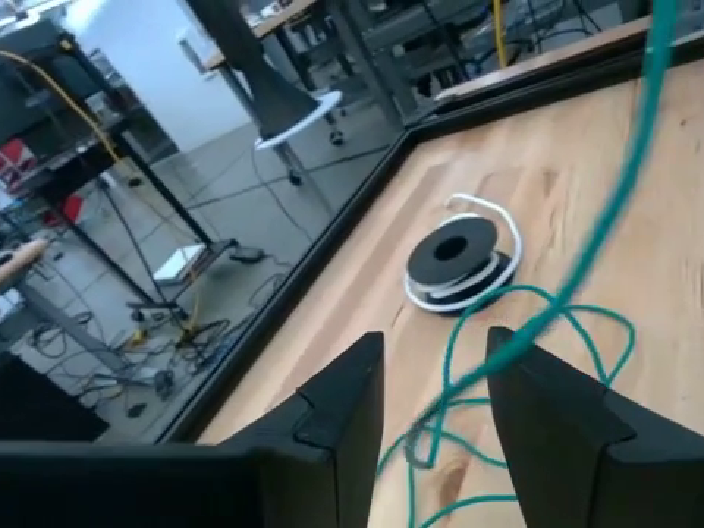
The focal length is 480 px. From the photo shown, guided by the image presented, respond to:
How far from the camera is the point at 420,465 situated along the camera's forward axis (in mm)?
243

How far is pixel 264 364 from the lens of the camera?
1.325ft

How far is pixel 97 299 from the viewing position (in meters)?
3.477

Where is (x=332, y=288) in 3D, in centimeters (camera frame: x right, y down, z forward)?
(-1.7, 2.3, 44.4)

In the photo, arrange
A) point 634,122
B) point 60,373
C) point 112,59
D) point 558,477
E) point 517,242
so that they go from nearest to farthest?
point 558,477, point 517,242, point 634,122, point 60,373, point 112,59

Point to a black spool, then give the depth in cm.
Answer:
(455, 263), 31.0 cm

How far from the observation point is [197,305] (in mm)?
2731

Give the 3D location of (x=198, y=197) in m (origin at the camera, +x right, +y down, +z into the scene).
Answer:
(-1.408, -0.618, 4.573)

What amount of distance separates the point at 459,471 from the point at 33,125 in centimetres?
261.2

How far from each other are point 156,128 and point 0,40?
3647mm

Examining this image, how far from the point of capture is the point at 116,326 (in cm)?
305.2

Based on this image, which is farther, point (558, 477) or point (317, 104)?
point (317, 104)

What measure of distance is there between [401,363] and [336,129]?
12.364ft

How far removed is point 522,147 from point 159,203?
10.700 feet

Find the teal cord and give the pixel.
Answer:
[569,279]

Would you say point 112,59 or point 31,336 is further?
point 112,59

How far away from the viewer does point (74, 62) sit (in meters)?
2.290

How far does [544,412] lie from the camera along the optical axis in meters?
0.071

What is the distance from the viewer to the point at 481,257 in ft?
0.978
